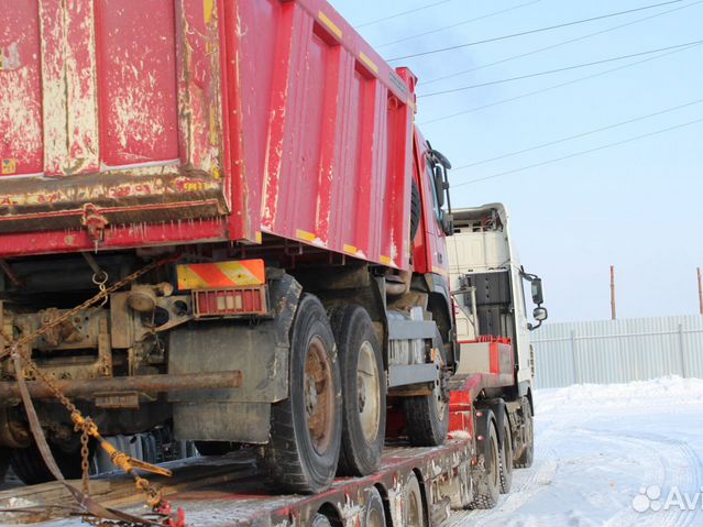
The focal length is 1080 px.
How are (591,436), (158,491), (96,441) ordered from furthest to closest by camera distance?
(591,436) > (96,441) > (158,491)

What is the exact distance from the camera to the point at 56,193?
5377 millimetres

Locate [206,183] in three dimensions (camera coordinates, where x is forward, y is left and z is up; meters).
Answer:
(5.18, 0.70, 0.39)

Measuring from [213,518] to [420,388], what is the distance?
4.75 meters

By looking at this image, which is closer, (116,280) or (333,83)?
(116,280)

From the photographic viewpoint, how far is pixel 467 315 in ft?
50.3

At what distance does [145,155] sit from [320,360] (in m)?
1.90

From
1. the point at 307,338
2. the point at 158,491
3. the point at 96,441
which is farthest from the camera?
the point at 96,441

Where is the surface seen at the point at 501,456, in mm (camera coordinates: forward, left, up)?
(13232, -1838, -2365)

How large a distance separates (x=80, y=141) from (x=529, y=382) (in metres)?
12.6

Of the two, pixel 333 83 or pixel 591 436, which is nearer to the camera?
pixel 333 83

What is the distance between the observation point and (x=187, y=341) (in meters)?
5.75

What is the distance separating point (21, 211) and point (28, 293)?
87 cm

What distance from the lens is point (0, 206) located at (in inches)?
214

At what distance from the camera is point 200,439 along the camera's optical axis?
18.5 feet

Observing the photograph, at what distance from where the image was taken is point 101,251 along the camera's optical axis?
19.1ft

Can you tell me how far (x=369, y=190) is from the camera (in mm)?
7867

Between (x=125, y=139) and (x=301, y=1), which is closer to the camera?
(x=125, y=139)

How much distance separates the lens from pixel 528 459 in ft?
52.7

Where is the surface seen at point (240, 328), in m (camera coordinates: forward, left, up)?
(5.73, 0.59, -0.35)

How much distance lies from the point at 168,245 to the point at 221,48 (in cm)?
104

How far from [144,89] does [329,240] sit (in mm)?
1919

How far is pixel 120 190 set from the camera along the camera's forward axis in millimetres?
5291
